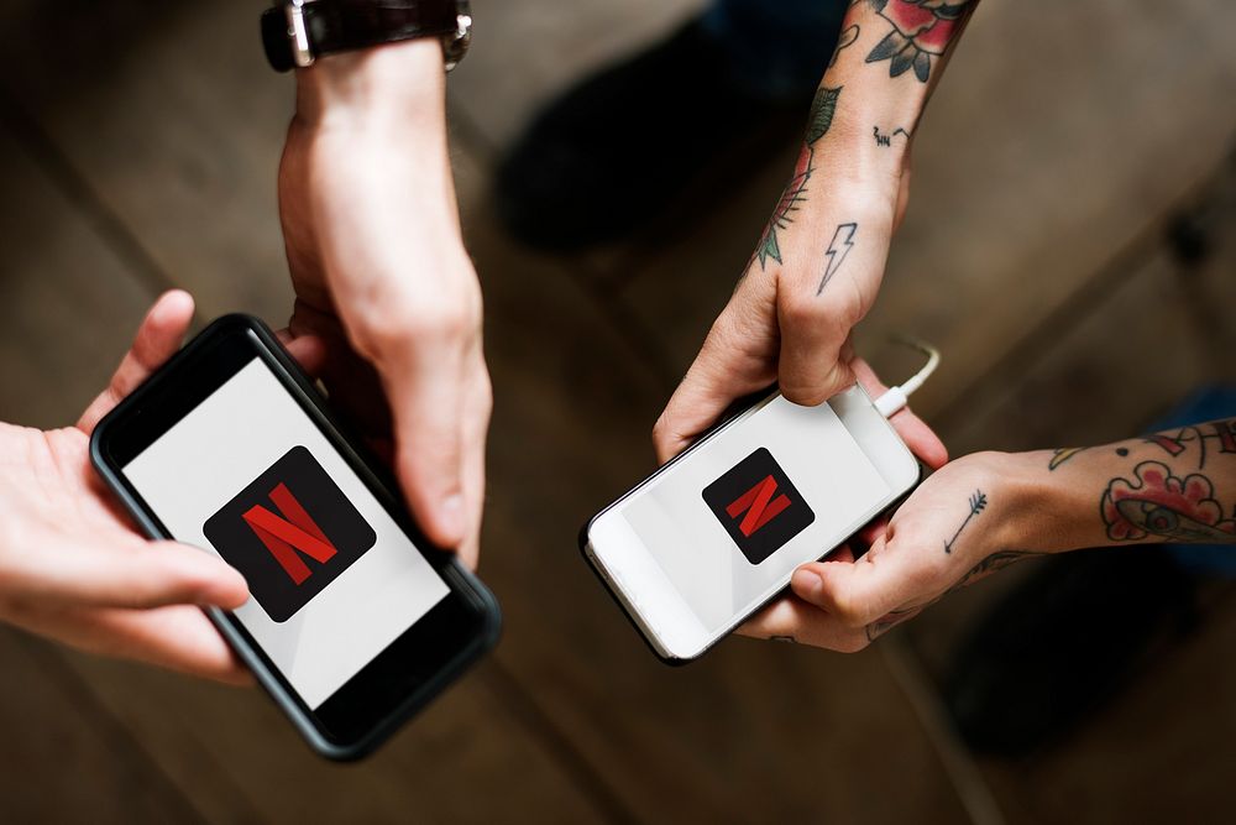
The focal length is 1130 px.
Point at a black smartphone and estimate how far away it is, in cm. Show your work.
Location: (294, 538)
Endpoints: (165, 367), (424, 701)
Span in pixels = sqrt((424 - 165)^2 + (701 - 367)^2) = 423 px
Actual span ≈ 14.9 cm
Depth = focal length * actual span / span in pixels = 1130 * 14.9 / 423 = 39.8 cm
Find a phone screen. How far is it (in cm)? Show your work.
Location: (287, 531)
Endpoints: (193, 410), (381, 649)
Span in pixels = sqrt((381 - 193)^2 + (649 - 410)^2) = 304 px
Actual span ≈ 10.8 cm
Depth = focal length * actual span / span in pixels = 1130 * 10.8 / 304 = 40.1 cm
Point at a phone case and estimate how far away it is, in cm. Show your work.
Location: (376, 489)
Endpoints: (172, 359), (420, 708)
Span in pixels = sqrt((420 - 172)^2 + (708 - 359)^2) = 428 px
Actual span ≈ 15.0 cm
Depth = focal length * actual span / span in pixels = 1130 * 15.0 / 428 = 39.6 cm
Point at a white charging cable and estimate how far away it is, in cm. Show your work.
Location: (912, 384)
Endpoints: (884, 416), (931, 345)
Span in pixels = sqrt((931 - 884)^2 + (416 - 345)^2) = 85 px
Actual span ≈ 3.4 cm
Depth = focal length * actual span / span in pixels = 1130 * 3.4 / 85 = 45.2 cm
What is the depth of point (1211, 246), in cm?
65.6
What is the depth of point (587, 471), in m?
0.644
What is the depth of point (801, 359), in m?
0.418
